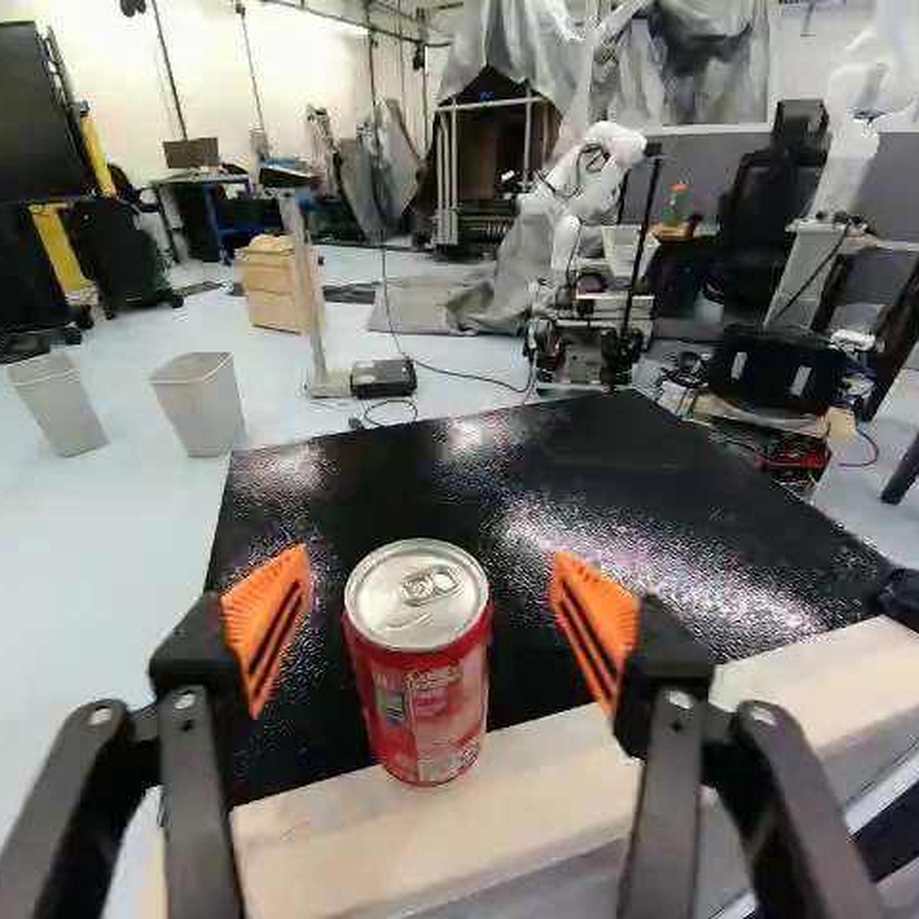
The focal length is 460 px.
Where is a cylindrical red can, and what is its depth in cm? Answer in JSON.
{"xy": [420, 592], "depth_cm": 17.6}
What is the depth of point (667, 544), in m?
0.336
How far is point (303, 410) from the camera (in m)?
2.346
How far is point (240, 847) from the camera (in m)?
0.195
